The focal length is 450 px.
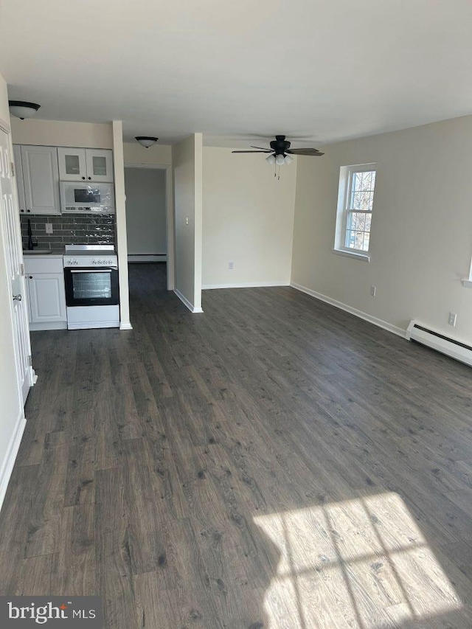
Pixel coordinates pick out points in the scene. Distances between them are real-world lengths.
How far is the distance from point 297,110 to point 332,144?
2.89 m

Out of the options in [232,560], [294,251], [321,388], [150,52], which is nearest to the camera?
[232,560]

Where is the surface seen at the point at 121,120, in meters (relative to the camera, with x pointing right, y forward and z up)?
(-1.26, 4.96, 2.13)

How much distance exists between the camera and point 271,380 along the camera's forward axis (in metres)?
4.20

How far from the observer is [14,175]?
380cm

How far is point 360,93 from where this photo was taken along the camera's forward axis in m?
3.51

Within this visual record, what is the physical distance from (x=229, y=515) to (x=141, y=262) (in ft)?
29.2

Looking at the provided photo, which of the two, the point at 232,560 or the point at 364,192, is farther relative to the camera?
the point at 364,192

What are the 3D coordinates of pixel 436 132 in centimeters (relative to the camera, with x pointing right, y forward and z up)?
(215, 483, 195)

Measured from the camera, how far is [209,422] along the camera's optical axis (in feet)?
11.2

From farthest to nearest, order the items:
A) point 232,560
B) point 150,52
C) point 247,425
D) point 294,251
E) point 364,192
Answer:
point 294,251 → point 364,192 → point 247,425 → point 150,52 → point 232,560

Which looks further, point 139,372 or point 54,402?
point 139,372

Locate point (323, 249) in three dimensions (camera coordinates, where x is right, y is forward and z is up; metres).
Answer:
(1.42, 7.32, 1.05)

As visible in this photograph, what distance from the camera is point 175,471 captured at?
2775 mm

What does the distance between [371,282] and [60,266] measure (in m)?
4.00

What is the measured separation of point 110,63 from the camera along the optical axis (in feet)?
9.35

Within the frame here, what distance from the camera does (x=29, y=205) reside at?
5.54 meters

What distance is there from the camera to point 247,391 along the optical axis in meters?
3.94

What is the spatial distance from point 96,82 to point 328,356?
3.35 meters

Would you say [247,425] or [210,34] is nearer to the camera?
[210,34]

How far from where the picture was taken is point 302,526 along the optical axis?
2.33 m

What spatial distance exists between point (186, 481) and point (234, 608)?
91 cm

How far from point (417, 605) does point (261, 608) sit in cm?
66
